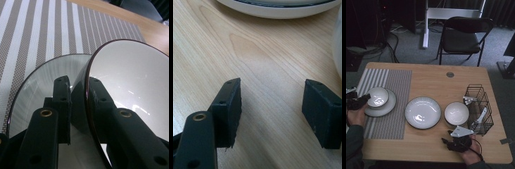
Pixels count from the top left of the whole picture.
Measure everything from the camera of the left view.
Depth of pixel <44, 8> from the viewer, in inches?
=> 9.9 in
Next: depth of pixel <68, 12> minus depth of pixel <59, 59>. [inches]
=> 4.7 in
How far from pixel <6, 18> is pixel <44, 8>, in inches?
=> 3.0 in
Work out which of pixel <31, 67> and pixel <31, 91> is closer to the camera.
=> pixel <31, 91>
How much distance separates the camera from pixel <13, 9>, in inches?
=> 8.6 in
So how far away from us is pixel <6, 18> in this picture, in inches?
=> 7.9 in
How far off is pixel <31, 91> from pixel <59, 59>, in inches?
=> 2.1 in
